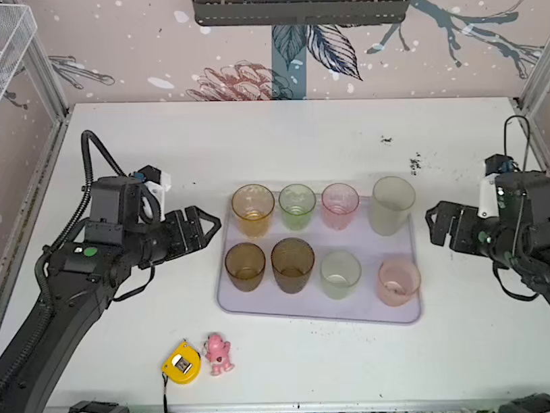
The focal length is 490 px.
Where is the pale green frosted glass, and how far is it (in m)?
(393, 197), 0.931 m
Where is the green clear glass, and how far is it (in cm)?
(297, 202), 100.2 cm
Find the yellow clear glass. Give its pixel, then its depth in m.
(252, 204), 0.953 m
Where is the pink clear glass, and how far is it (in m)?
(340, 205), 1.021 m
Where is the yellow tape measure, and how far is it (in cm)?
(181, 363), 81.5 cm
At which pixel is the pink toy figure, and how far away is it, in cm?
(216, 349), 83.0 cm
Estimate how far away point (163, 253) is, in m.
0.71
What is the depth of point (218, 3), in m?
0.94
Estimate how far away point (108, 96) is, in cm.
124.4
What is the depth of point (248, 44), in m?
1.13
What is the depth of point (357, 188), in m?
0.97
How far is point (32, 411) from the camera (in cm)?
44.0
